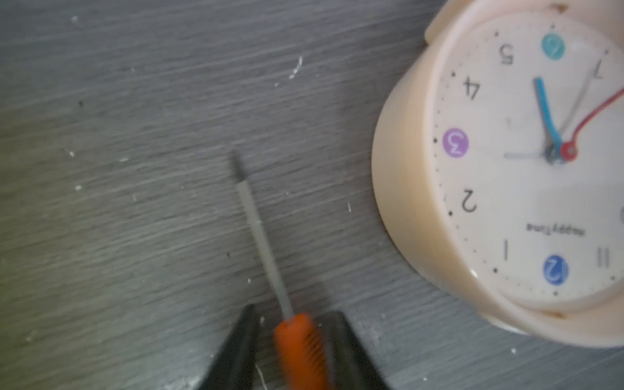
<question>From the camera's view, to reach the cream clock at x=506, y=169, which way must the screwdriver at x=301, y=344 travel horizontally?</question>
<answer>Right</answer>
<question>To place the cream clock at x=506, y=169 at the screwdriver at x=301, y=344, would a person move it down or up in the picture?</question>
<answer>Down</answer>
